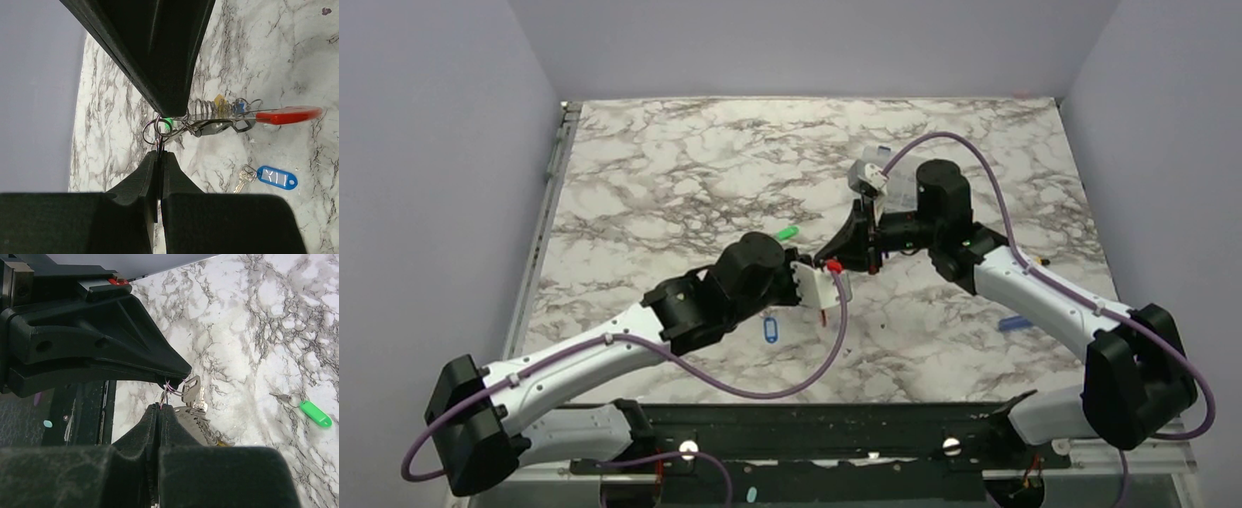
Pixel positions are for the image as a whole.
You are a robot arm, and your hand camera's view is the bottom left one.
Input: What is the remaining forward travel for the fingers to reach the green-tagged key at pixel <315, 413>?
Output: About 76 mm.
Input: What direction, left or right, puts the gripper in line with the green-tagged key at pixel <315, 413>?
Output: I'm going with right.
